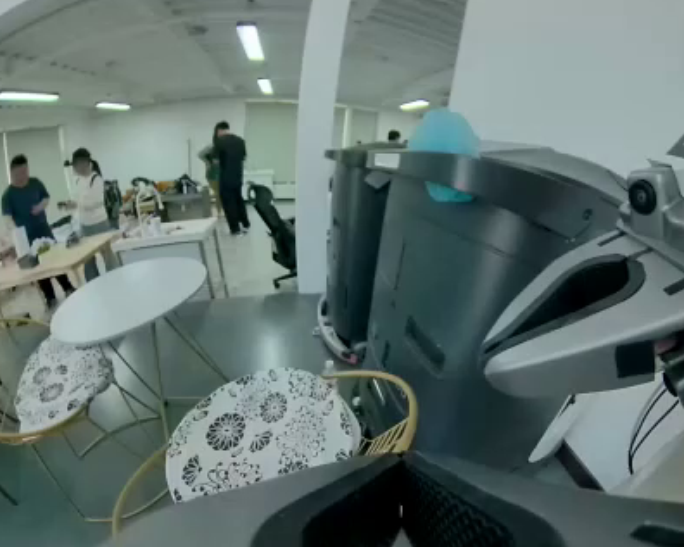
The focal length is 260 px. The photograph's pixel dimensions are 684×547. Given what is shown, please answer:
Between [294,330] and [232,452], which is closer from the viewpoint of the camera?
[232,452]

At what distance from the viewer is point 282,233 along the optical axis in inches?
87.11

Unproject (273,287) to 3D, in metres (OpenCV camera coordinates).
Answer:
(-0.615, 0.116, 2.390)

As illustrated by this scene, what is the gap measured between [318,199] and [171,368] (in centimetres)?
130.5

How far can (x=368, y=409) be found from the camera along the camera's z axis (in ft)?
2.608

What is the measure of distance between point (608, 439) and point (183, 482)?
1.360 meters

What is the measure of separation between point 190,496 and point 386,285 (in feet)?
1.953

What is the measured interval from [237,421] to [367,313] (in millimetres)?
779

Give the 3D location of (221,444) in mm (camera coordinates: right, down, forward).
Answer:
(-273, 347, 478)

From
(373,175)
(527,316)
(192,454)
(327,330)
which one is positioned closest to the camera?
(527,316)

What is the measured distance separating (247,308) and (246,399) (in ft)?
4.362

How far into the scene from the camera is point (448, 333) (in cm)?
38.0

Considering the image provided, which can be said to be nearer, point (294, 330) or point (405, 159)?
point (405, 159)

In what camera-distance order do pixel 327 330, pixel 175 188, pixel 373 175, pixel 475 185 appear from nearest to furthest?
pixel 475 185 < pixel 373 175 < pixel 327 330 < pixel 175 188

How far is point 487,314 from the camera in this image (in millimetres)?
314

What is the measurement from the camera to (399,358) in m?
0.539

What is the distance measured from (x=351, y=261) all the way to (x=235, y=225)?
3111 mm

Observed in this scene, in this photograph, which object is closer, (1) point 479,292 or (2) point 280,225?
(1) point 479,292

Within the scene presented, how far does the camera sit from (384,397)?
0.649 meters

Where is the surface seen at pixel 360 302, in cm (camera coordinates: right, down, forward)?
(8.1, 13.4, 119.6)

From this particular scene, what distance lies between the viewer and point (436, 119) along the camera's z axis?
320mm

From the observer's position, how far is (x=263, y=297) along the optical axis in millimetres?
1986

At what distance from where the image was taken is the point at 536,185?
227mm
